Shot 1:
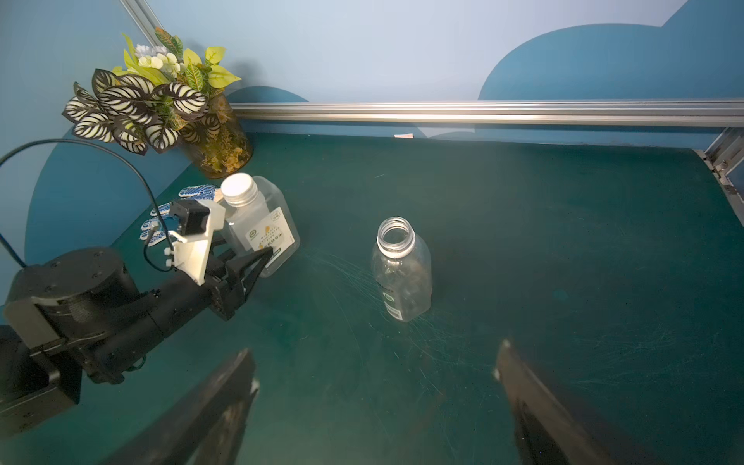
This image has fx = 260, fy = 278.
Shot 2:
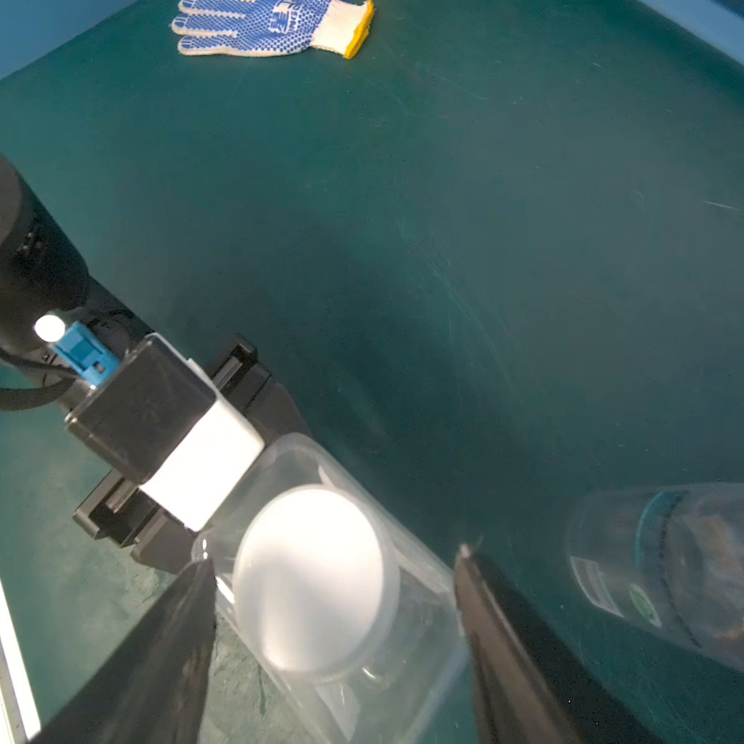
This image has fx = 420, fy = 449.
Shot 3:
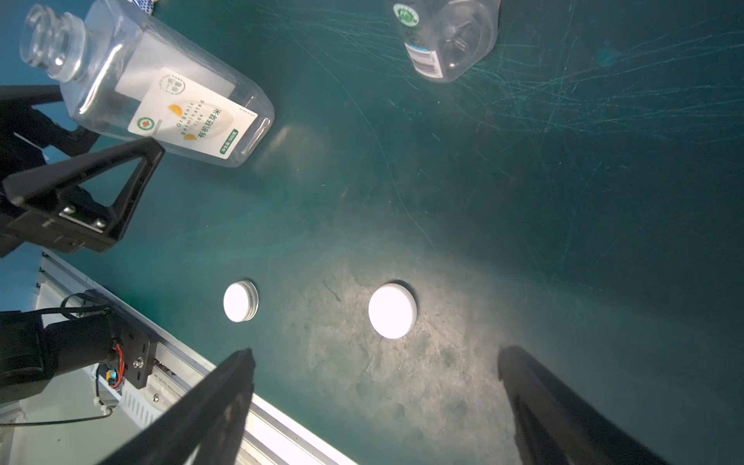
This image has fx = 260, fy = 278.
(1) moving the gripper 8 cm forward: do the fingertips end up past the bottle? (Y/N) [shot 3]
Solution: N
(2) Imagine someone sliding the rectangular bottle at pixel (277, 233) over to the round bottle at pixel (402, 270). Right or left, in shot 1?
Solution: Right
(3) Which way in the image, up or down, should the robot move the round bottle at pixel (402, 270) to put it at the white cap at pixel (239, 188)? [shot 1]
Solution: Up
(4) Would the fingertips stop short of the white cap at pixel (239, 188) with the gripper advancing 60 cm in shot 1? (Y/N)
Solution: N
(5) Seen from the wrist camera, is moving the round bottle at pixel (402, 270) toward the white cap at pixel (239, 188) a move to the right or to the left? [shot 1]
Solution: Left
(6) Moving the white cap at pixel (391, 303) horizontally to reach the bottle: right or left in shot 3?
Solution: Left
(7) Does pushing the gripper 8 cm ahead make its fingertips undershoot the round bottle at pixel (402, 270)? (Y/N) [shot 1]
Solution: Y
